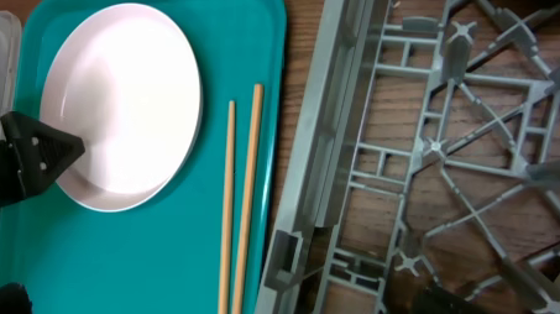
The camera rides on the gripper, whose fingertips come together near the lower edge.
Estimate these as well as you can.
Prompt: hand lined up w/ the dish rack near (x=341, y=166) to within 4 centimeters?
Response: no

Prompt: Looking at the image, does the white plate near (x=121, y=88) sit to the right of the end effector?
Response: no

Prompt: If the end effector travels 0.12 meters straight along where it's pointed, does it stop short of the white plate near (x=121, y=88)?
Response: yes

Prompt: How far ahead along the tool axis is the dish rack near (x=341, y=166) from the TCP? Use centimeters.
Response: Roughly 14.8 centimeters ahead of the tips.

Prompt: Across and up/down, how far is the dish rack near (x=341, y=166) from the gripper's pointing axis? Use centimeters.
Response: It's 7.2 centimeters to the right and 3.4 centimeters down.

